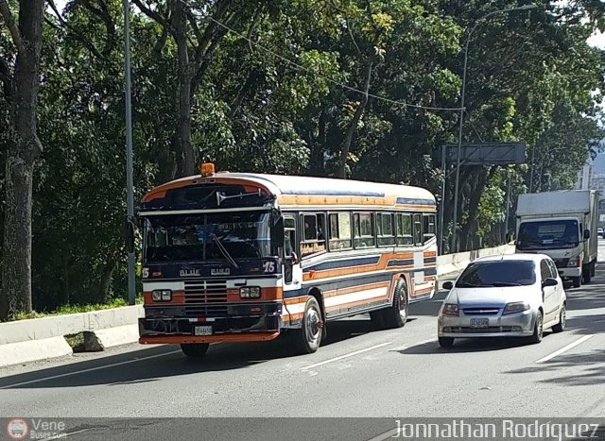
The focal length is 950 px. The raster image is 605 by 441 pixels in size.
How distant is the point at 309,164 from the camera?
4706 cm

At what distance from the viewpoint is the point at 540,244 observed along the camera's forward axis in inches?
1251

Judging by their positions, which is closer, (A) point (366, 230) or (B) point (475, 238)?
(A) point (366, 230)

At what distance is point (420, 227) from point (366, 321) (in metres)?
2.66

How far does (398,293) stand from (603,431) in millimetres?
12029

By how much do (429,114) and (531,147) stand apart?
2492 centimetres

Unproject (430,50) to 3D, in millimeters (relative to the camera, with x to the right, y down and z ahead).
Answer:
(6036, -8018, 44688)

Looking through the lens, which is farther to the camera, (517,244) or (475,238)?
(475,238)

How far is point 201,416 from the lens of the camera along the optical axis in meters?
10.4

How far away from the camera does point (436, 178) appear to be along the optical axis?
52.3 metres

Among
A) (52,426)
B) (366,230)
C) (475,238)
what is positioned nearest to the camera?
(52,426)

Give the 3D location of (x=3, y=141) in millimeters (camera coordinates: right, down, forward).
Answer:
(-8311, -2206, 26344)

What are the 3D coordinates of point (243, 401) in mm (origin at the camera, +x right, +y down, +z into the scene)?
(-706, 2170, 11336)

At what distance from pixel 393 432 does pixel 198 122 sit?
21524 mm

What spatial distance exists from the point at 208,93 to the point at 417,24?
13492mm

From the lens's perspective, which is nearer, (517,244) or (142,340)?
(142,340)

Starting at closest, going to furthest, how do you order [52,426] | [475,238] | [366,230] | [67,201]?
[52,426] → [366,230] → [67,201] → [475,238]

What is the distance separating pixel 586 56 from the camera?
4703 cm

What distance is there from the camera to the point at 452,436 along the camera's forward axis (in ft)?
29.2

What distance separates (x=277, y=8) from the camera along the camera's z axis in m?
27.5

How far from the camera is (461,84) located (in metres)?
46.9

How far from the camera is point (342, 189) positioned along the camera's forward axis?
18281mm

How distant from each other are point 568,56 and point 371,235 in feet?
95.7
